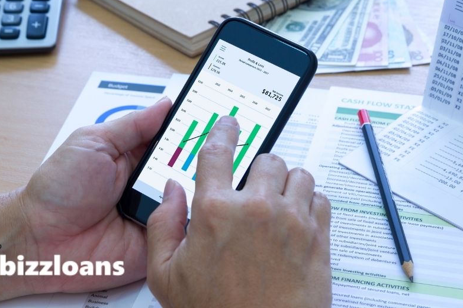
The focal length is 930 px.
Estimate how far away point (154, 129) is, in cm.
63.5
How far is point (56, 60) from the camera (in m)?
0.783
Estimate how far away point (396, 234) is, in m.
0.599
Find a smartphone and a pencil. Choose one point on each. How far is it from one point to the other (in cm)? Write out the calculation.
Smartphone: pixel (214, 94), depth ≈ 63.0 cm
Pencil: pixel (386, 195), depth ≈ 62.5 cm
Difference across the image ≈ 13.5 cm
Depth difference = 63.0 − 62.5 = 0.5 cm
Distance = √(difference across the image² + depth difference²) = √(13.5² + 0.5²) = 13.5 cm
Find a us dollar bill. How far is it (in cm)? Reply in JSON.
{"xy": [318, 14], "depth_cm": 81.5}
